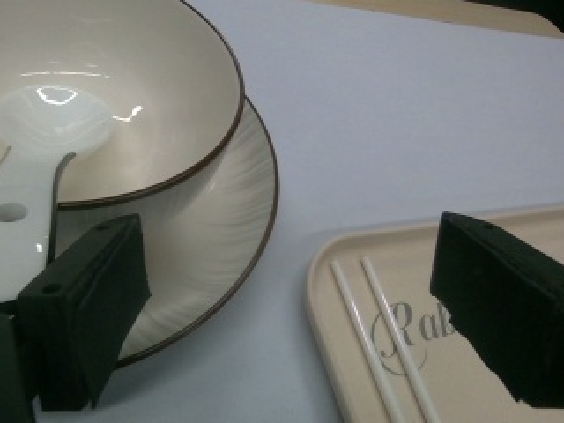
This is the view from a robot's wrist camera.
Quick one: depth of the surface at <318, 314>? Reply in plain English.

168 millimeters.

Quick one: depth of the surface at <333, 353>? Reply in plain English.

161 millimeters.

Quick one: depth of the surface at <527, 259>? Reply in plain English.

78 millimeters.

